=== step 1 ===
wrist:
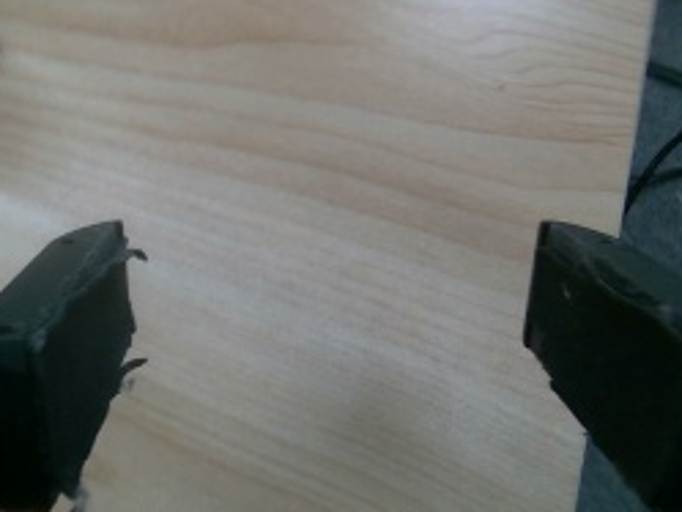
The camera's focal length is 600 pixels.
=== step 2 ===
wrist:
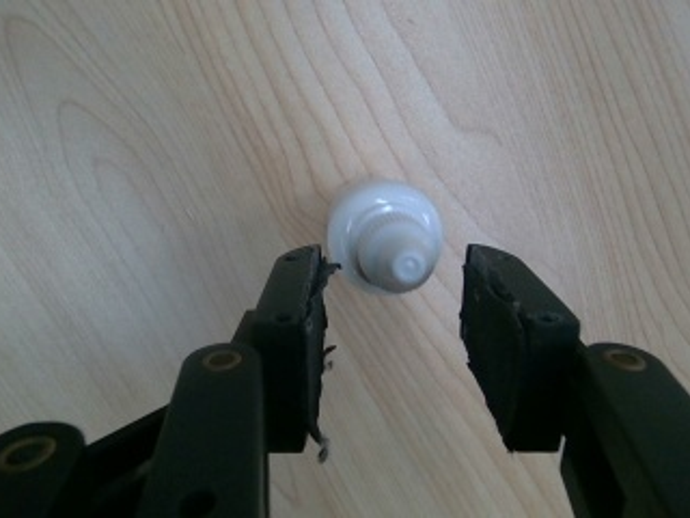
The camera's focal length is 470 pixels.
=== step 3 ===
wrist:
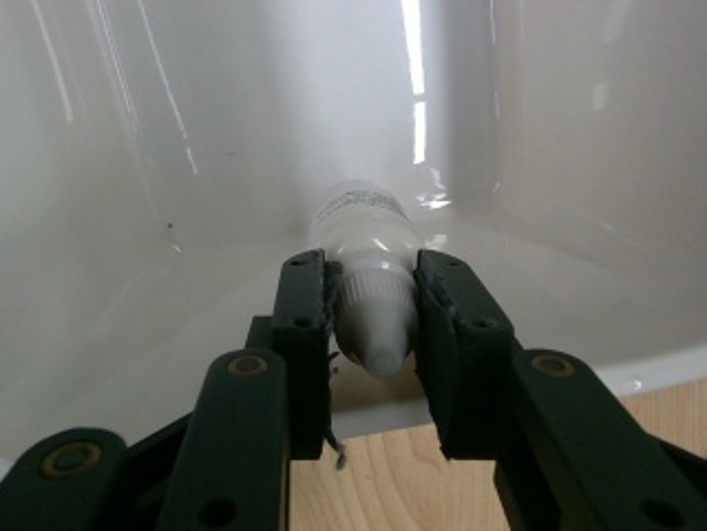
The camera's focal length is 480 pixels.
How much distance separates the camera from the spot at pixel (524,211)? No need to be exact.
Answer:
19 centimetres
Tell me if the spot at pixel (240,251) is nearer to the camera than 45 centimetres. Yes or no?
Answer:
yes
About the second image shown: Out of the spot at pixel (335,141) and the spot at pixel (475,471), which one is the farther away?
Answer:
the spot at pixel (475,471)
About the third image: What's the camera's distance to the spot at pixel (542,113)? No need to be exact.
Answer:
18 centimetres
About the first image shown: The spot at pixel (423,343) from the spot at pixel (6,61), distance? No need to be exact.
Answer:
13 centimetres
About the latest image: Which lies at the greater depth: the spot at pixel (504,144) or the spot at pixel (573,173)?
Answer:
the spot at pixel (504,144)
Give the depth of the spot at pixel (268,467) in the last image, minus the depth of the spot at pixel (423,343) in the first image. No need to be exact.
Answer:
-9 centimetres
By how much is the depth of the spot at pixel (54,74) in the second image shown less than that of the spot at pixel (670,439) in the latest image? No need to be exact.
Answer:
11 centimetres
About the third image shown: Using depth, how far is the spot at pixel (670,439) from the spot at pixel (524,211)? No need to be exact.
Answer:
17 centimetres
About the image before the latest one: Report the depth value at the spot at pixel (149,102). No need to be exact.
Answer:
16 centimetres
